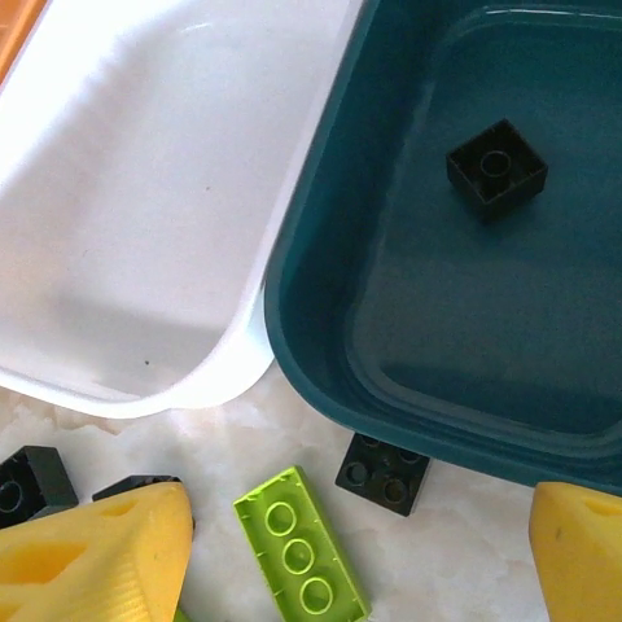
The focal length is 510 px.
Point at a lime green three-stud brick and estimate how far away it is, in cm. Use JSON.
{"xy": [299, 557], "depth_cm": 20.3}
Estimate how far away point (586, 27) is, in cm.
25.3
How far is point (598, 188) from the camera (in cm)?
22.9
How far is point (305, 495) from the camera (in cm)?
20.8
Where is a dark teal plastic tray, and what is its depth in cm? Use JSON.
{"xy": [526, 324], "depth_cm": 21.8}
